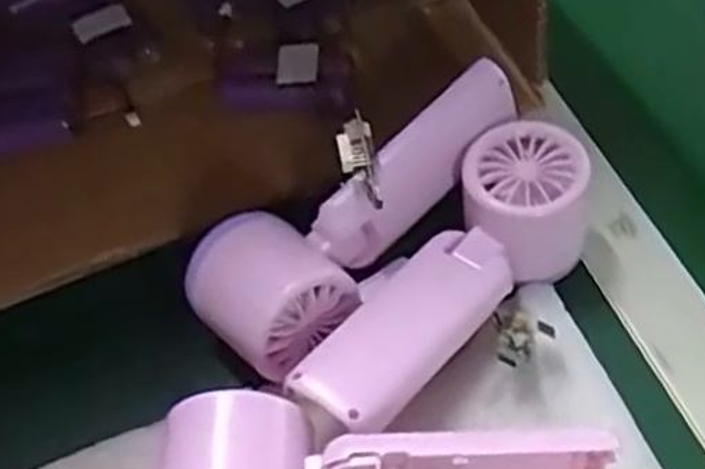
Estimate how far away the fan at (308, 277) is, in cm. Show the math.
Edge pixels: (217, 336), (492, 61)
Physical size ~ 16.9 cm
Apparent size = sqrt((492 - 217)**2 + (336 - 61)**2) = 389 px
Focal length ~ 850 px
Distance = focal length * physical size / apparent size = 850 * 16.9 / 389 = 36.9 cm
